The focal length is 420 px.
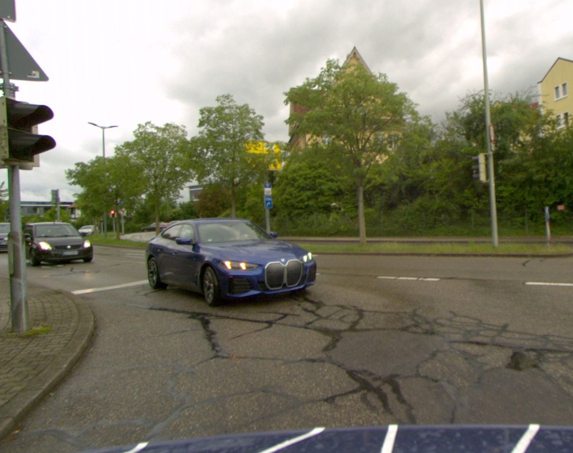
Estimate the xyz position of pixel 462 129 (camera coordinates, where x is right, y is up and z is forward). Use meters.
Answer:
(11.03, 6.13, 24.27)

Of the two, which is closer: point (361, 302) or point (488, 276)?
point (361, 302)

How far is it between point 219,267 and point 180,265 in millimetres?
1459

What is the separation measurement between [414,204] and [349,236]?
17.5ft

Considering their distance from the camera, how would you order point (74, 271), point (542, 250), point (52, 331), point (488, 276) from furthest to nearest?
1. point (74, 271)
2. point (542, 250)
3. point (488, 276)
4. point (52, 331)

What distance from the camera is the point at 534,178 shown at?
19.2 m

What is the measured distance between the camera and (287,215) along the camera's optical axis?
111 feet

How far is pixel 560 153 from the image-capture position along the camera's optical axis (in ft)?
60.3

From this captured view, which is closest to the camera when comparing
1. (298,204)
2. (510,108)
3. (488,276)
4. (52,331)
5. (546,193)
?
(52,331)

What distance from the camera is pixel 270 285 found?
7.05 meters

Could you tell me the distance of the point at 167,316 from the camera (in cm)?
771

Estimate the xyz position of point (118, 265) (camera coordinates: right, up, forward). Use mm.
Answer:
(-5448, -1341, 16489)

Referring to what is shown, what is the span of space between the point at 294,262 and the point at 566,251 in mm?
7632

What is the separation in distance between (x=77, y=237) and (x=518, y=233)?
19.5 meters

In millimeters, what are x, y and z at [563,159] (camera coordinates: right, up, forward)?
(14386, 3514, 18964)

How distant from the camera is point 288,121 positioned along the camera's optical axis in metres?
14.5

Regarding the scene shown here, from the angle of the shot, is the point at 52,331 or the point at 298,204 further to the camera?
the point at 298,204

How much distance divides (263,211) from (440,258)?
2666 centimetres

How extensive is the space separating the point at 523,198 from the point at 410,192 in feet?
26.8

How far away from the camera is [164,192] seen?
24978mm

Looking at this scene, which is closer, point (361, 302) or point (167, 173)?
point (361, 302)

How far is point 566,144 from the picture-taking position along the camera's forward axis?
58.3 ft

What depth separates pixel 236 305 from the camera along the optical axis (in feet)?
22.9
